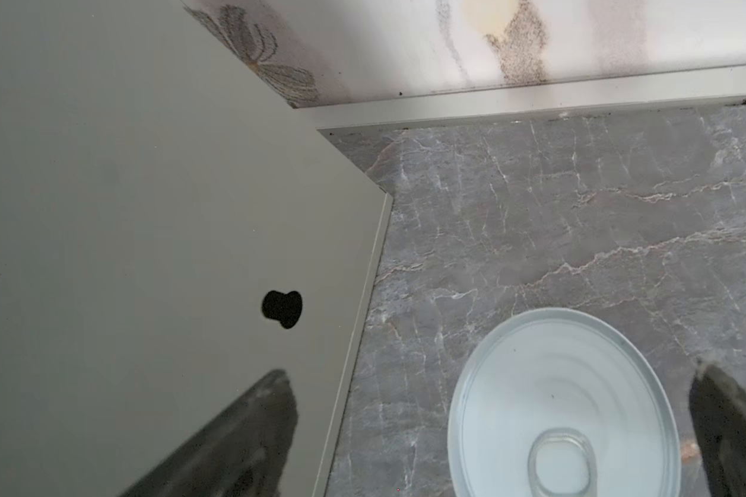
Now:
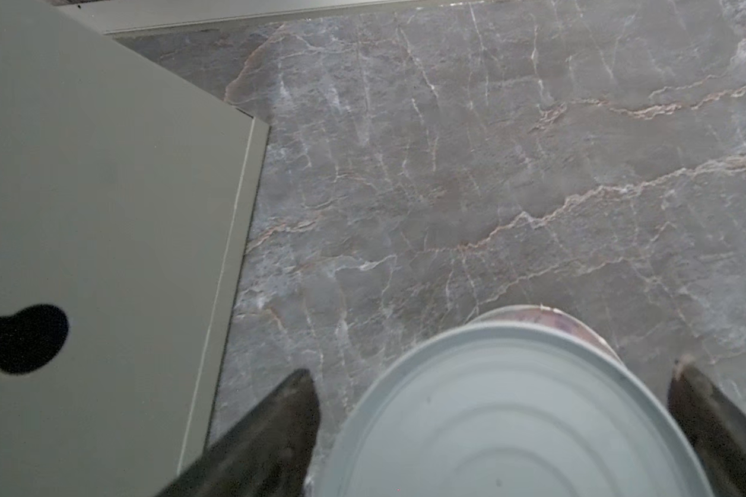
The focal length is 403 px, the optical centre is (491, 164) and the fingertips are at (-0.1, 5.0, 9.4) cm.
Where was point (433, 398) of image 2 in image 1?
[517, 348]
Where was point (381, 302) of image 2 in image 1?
[466, 321]
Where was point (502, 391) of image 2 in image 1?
[555, 345]
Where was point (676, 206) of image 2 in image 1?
[672, 263]
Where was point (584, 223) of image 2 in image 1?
[608, 272]
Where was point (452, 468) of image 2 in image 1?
[528, 385]
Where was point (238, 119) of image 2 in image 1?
[379, 193]
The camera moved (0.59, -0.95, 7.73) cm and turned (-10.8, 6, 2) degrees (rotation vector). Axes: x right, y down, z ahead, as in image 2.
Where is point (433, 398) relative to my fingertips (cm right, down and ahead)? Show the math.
Same point in image 1: (517, 348)
Lens distortion: small
Without the rotation = (517, 348) rotated by (10.8, -6, -2) degrees = (479, 262)
Disparity in y = 262 - 398 = -136 px
Pixels from centre = 262 - 164 = 98 px
Depth = (focal length · move down - pixels from centre · move ahead) / disparity = (403 · (-0.95) - 98 · 7.73) / (-136) = (-382.85 - 757.54) / (-136) = -1140.39 / (-136) = 8.4 cm
Right of the camera ≈ -1.2 cm
Down from the camera ≈ 4.6 cm
Offset = (right, down, depth) - fingertips = (-1.2, 4.6, 8.4) - (-0.1, 5.0, 9.4) = (-1.1, -0.4, -1.0) cm
Between the fingers? yes
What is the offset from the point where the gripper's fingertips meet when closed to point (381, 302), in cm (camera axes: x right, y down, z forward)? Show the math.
Same point in image 1: (466, 321)
Lens distortion: small, but non-square pixels can throw off triangulation
Depth ≈ 14.8 cm
Right of the camera ≈ -4.1 cm
Down from the camera ≈ 4.8 cm
Offset = (right, down, depth) - fingertips = (-4.1, 4.8, 14.8) - (-0.1, 5.0, 9.4) = (-4.0, -0.2, 5.4) cm
Between the fingers? no
